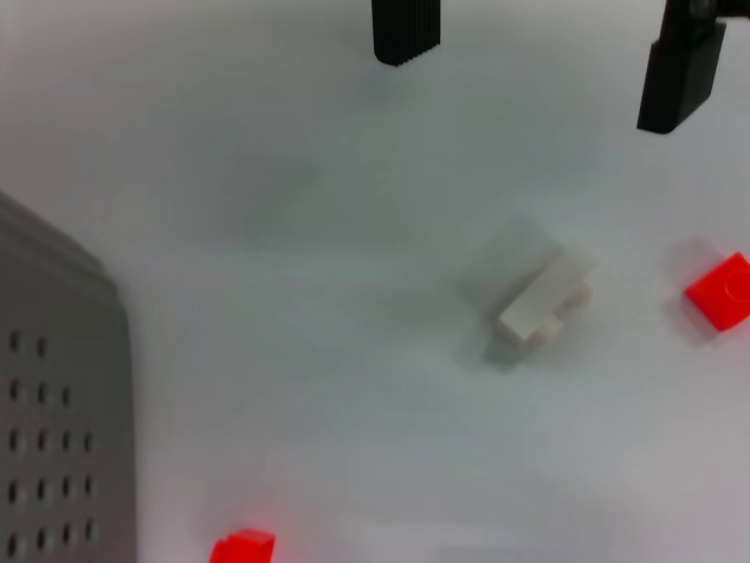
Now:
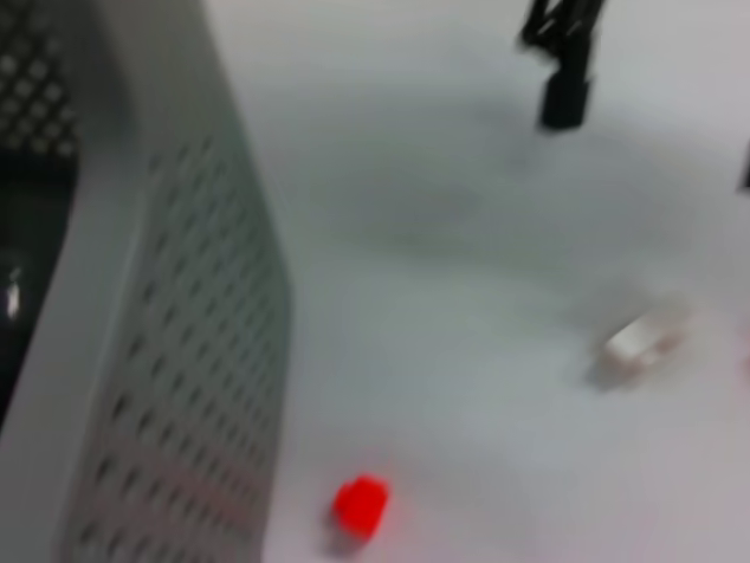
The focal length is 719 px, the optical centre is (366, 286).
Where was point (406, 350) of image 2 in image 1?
[276, 356]
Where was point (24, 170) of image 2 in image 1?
out of view
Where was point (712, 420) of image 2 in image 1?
[631, 386]
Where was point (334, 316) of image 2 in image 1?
[188, 327]
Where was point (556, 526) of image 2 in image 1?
[463, 540]
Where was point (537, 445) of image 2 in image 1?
[435, 447]
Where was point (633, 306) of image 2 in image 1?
[531, 259]
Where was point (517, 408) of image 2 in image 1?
[409, 407]
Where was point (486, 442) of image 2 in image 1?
[378, 453]
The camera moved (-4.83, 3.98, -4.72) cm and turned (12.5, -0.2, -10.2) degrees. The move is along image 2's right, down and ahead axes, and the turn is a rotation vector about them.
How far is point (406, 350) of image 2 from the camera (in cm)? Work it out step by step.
In image 1: (276, 356)
Lens distortion: small
With the camera's turn undone = (276, 356) rotated by (-12.5, 0.2, 10.2) degrees = (249, 501)
Shift in x = 249 - 406 = -157 px
Pixels from centre = 249 - 366 = -117 px
Depth = (focal length * move right - pixels from centre * move ahead) / shift = (719 * (-4.83) - (-117) * (-4.72)) / (-157) = (-3472.77 - 552.24) / (-157) = -4025.01 / (-157) = 25.6 cm
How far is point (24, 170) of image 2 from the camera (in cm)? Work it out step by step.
In image 1: out of view, so can't triangulate
Depth: about 26.6 cm
